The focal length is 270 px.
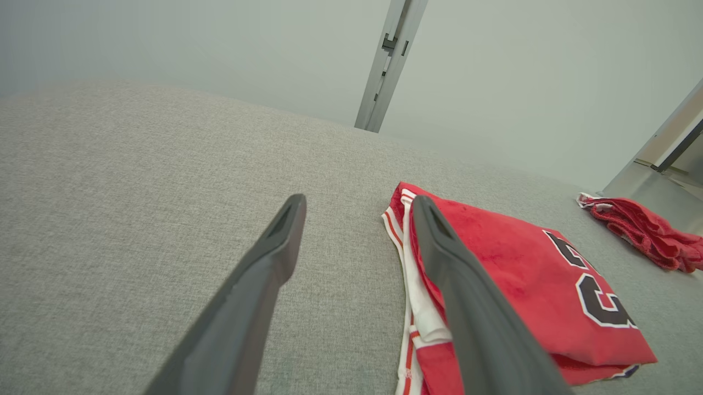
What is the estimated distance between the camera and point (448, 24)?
64.9 cm

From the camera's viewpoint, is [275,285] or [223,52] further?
[223,52]

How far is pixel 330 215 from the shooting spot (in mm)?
255

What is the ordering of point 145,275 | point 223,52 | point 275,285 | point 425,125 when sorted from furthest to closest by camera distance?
point 425,125 > point 223,52 > point 145,275 > point 275,285

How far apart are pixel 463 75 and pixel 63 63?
39.54 inches

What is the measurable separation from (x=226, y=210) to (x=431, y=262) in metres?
0.196

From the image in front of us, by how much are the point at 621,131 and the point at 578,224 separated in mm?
797

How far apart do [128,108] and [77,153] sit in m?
0.110

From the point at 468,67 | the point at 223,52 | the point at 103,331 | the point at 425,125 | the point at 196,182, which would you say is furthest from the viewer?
the point at 425,125

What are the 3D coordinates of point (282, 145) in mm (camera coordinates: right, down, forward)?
(-88, -54, 332)

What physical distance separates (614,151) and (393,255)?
114.4 cm

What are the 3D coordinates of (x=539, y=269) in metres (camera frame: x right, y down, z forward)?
(0.152, 0.067, 0.214)

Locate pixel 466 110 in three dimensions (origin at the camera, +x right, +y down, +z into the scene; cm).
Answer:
(33.2, -22.9, 78.1)

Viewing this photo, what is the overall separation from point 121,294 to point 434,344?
199mm

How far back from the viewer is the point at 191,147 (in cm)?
28.0

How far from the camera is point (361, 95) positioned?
724mm

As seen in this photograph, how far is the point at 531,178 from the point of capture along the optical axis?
0.495 meters

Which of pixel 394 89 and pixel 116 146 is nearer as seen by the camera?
pixel 116 146

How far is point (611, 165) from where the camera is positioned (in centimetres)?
95.7

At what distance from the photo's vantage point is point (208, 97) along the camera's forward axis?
399 millimetres

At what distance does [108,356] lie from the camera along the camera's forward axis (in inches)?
5.25

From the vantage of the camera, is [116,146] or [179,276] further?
[116,146]

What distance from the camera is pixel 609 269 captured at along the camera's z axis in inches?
12.58
